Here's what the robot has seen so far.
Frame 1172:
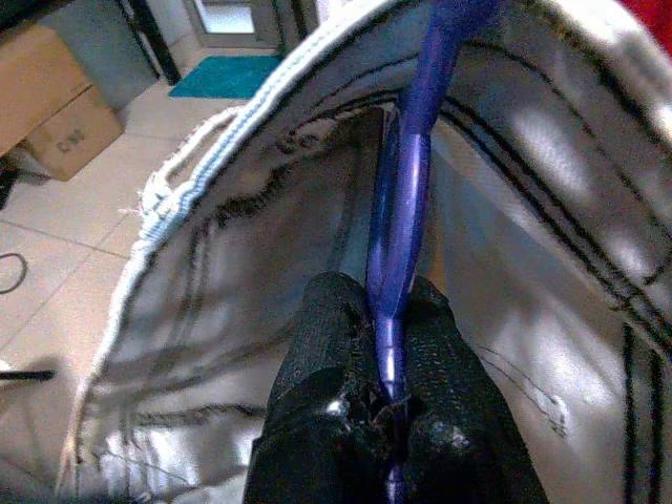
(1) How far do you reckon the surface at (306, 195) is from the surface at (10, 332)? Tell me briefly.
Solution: roughly 1265 mm
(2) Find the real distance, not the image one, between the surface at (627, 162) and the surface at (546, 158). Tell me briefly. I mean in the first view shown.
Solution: Estimated: 14 mm.
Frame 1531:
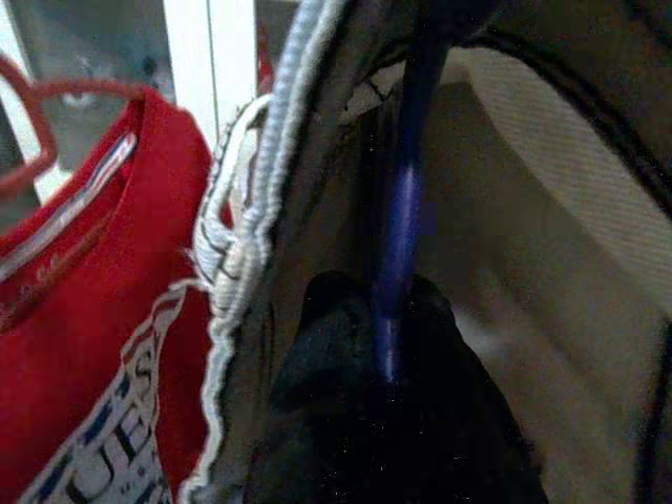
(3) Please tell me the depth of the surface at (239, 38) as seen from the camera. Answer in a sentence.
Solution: The surface at (239, 38) sits about 569 mm away.
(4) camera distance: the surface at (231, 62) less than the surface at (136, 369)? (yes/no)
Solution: No.
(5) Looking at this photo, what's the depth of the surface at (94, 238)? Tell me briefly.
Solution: 239 mm, roughly.
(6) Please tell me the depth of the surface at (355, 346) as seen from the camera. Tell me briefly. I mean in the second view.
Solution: Depth: 65 mm.
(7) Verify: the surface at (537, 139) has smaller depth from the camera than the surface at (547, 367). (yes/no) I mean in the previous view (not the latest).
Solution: Yes.
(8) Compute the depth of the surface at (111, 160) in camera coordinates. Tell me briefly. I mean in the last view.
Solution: About 242 mm.
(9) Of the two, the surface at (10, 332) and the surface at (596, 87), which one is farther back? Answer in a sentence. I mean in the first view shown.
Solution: The surface at (10, 332) is further away.
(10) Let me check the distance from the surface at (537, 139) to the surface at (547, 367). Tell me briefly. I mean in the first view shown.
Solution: Best guess: 69 mm.
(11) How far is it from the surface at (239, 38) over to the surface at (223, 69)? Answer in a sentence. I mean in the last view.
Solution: The distance is about 51 mm.
